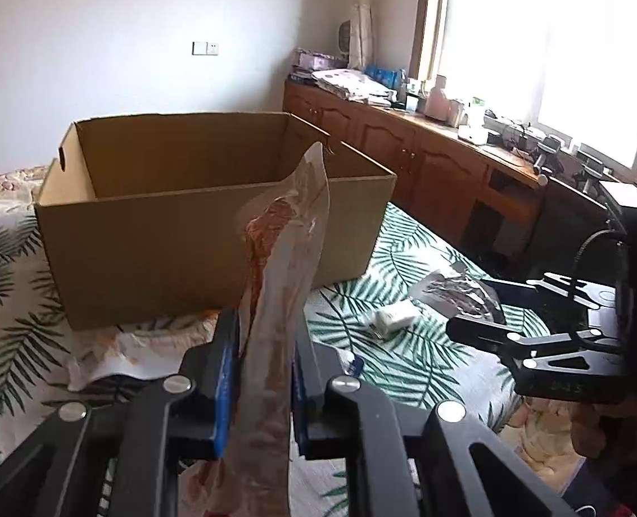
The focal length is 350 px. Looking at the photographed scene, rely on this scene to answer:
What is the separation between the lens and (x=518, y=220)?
1.158 meters

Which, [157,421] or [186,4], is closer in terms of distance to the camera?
[157,421]

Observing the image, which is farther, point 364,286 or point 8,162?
point 8,162

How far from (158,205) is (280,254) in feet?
0.480

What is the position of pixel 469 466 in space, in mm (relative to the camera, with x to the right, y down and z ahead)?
(31, 41, 54)

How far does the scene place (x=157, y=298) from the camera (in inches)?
10.17

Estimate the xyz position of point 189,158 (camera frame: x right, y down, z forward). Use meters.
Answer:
(-0.170, -0.132, 0.423)

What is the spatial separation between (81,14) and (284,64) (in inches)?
53.85

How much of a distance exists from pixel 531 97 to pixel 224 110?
184.4cm

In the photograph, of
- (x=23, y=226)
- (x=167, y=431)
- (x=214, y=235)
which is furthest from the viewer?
(x=23, y=226)

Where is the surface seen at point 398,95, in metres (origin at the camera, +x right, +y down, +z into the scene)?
(0.470, -0.885, 1.739)

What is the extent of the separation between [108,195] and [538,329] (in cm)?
57.7

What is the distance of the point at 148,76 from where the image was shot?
5.317ft

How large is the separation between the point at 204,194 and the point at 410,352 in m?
0.224

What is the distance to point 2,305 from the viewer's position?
22.2 cm

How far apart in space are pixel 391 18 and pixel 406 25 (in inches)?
4.99

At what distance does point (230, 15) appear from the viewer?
65.81 inches

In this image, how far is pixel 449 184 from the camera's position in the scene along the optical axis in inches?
54.22

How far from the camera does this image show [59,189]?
8.75 inches

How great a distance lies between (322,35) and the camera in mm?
2076

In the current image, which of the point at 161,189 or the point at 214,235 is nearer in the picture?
the point at 214,235

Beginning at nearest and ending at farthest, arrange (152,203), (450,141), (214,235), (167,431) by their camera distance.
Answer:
(167,431) → (152,203) → (214,235) → (450,141)

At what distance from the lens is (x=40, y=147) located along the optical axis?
1.438 metres
